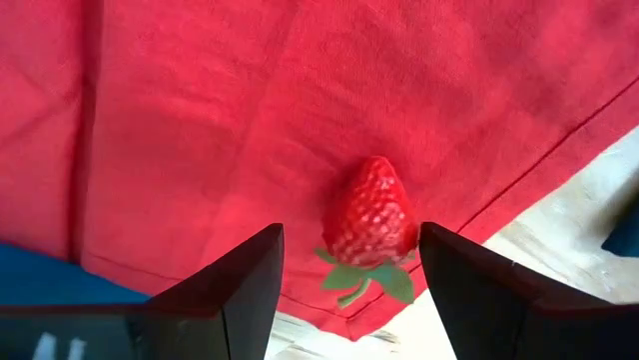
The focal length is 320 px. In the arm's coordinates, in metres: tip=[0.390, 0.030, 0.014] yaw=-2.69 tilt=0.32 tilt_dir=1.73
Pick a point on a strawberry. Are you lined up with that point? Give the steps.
Strawberry: pixel (371, 229)
Where the gripper would land: (356, 235)
Error right in the image: about 0.005 m
Error up in the image: about 0.008 m
Image right, in the arm's axes = (cos(yaw), sin(yaw)) = (cos(-2.69), sin(-2.69)) = (-0.900, -0.436)
Image up, in the arm's axes = (-sin(yaw), cos(yaw)) = (0.436, -0.900)
Move = error right * image right + error up * image up = 0.005 * (-0.900, -0.436) + 0.008 * (0.436, -0.900) = (-0.001, -0.009) m
Goal = tip + move = (0.390, 0.030) + (-0.001, -0.009) = (0.389, 0.021) m
Distance to move = sqrt((-0.001)^2 + (-0.009)^2) = 0.009 m
Lined up (within 0.02 m)? 0.009 < 0.02, so yes
